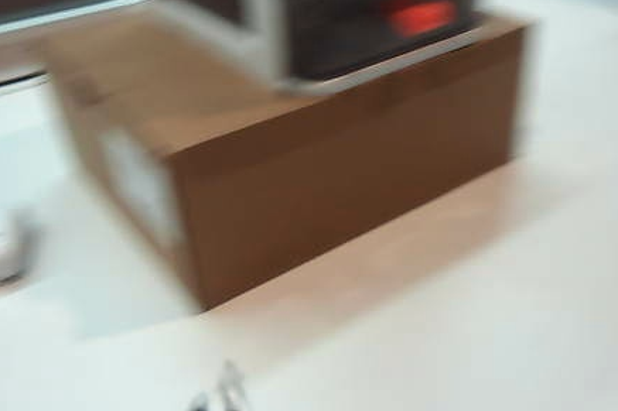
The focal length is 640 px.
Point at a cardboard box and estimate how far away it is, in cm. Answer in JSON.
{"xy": [243, 178], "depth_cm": 29.2}
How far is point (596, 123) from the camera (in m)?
0.445
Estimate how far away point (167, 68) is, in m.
0.334
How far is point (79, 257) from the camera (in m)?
0.356
